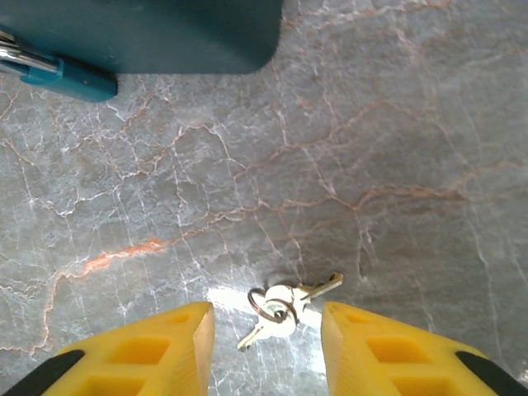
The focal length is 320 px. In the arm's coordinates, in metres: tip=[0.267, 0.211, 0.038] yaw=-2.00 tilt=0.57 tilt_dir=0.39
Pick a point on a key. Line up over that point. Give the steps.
Key: pixel (289, 307)
Going straight down, the gripper lands at: (295, 291)
Gap right in the image ~ -0.002 m
Gap up in the image ~ -0.006 m
Image right, in the arm's axes = (cos(yaw), sin(yaw)) = (cos(-2.00), sin(-2.00)) = (-0.416, -0.909)
Image up, in the arm's axes = (-sin(yaw), cos(yaw)) = (0.909, -0.416)
Move = gap right * image right + gap up * image up = -0.002 * (-0.416, -0.909) + (-0.006) * (0.909, -0.416) = (-0.005, 0.004) m
Goal = tip + move = (0.267, 0.211) + (-0.005, 0.004) = (0.262, 0.215) m
Length of the move = sqrt((-0.005)**2 + 0.004**2) = 0.006 m
Lined up already (within 0.02 m)? 0.006 < 0.02, so yes
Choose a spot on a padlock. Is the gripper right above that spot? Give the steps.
Padlock: pixel (70, 80)
Going straight down, the gripper lands at: (295, 291)
Gap right in the image ~ -0.081 m
Gap up in the image ~ 0.076 m
Image right, in the arm's axes = (cos(yaw), sin(yaw)) = (cos(-2.00), sin(-2.00)) = (-0.416, -0.909)
Image up, in the arm's axes = (-sin(yaw), cos(yaw)) = (0.909, -0.416)
Move = gap right * image right + gap up * image up = -0.081 * (-0.416, -0.909) + 0.076 * (0.909, -0.416) = (0.103, 0.042) m
Goal = tip + move = (0.267, 0.211) + (0.103, 0.042) = (0.370, 0.253) m
Length of the move = sqrt(0.103**2 + 0.042**2) = 0.111 m
Lined up (within 0.02 m)? 0.111 >= 0.02, so no
